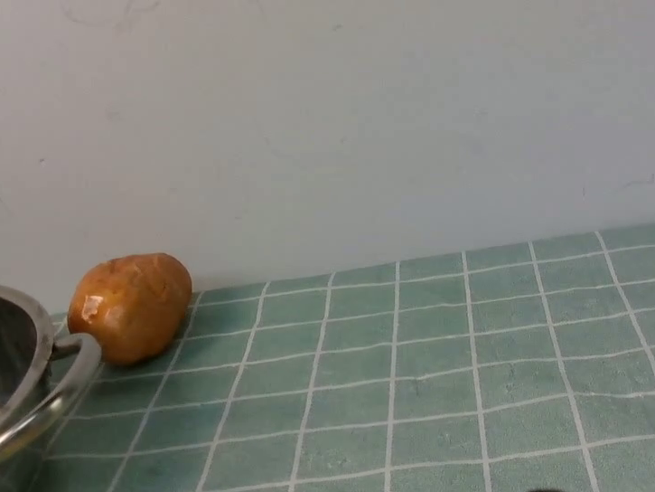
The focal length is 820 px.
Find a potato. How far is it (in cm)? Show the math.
Pixel: (134, 290)
Endpoints: (93, 268), (172, 337)
Span in the image = √((172 − 93)² + (337 − 268)²) = 105 px
Physical span ≈ 5.9 cm
Distance from the camera = focal length × physical span / span in the image = 820 × 5.9 / 105 = 46.1 cm
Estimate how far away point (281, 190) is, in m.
0.534
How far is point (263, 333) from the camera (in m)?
0.506
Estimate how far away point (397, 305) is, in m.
0.506
